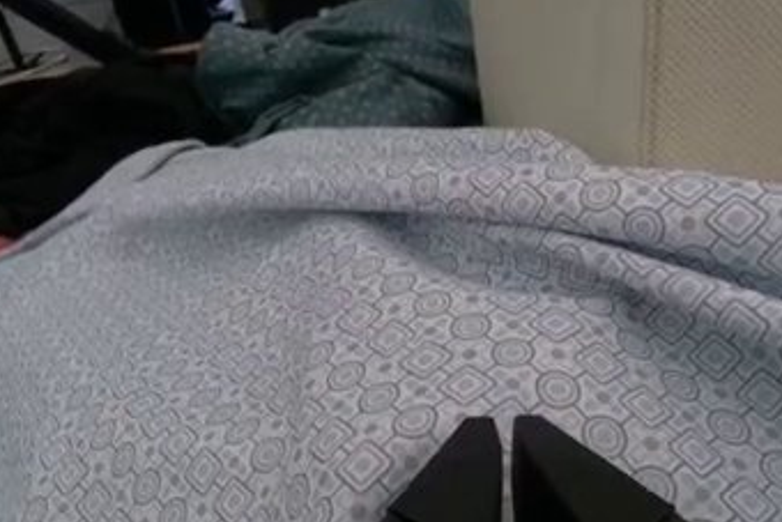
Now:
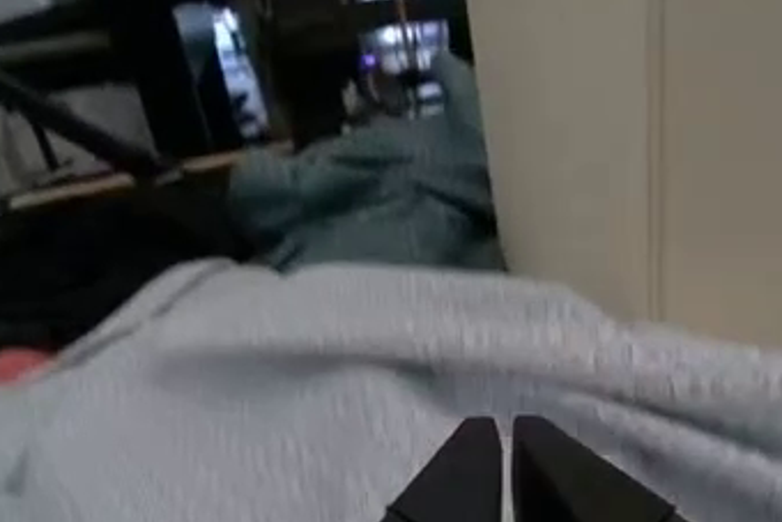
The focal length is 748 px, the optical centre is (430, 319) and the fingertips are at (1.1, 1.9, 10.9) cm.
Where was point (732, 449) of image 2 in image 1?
[726, 287]
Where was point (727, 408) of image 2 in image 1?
[722, 243]
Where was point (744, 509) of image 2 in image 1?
[735, 349]
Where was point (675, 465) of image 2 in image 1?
[663, 304]
